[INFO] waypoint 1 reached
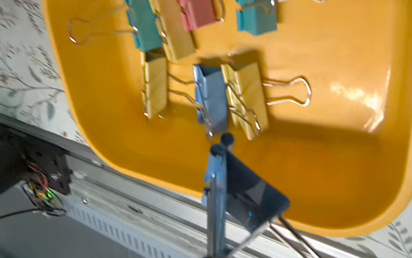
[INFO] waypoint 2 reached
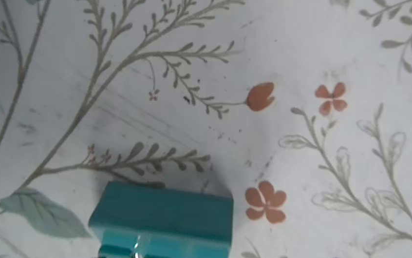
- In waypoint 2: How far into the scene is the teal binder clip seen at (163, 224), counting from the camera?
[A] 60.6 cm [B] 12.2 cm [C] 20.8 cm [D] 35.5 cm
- [B] 12.2 cm
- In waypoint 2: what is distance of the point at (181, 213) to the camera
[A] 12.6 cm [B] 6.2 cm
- [A] 12.6 cm
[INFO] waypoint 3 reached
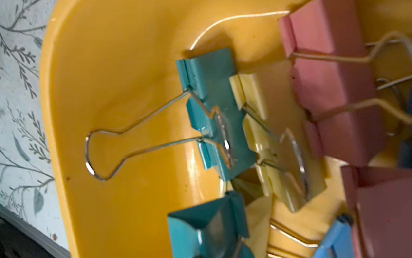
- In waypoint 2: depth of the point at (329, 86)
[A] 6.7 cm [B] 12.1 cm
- [B] 12.1 cm
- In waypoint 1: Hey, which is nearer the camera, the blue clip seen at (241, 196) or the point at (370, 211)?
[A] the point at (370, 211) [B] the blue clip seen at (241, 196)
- [B] the blue clip seen at (241, 196)
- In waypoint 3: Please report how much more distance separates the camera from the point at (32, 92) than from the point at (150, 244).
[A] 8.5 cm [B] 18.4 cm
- [A] 8.5 cm
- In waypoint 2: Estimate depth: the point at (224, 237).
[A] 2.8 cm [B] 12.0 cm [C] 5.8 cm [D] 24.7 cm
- [B] 12.0 cm
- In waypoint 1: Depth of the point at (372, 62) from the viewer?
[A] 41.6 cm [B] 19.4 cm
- [B] 19.4 cm
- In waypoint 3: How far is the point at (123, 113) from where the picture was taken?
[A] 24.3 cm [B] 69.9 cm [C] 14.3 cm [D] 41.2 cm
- [C] 14.3 cm
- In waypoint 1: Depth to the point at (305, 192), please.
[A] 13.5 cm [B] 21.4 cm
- [B] 21.4 cm
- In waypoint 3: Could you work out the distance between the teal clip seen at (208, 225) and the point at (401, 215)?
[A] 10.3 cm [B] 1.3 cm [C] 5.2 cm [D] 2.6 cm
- [C] 5.2 cm
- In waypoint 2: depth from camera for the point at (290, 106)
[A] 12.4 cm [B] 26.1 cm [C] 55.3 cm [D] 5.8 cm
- [A] 12.4 cm
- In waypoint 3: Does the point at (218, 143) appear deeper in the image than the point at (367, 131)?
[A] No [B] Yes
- [B] Yes
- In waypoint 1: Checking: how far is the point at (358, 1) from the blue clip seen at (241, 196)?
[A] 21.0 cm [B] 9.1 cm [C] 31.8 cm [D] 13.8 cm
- [D] 13.8 cm
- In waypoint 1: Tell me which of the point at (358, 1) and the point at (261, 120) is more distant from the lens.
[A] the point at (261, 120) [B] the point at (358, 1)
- [A] the point at (261, 120)
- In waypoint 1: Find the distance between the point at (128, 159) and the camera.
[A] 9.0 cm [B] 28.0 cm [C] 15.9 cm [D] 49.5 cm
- [B] 28.0 cm
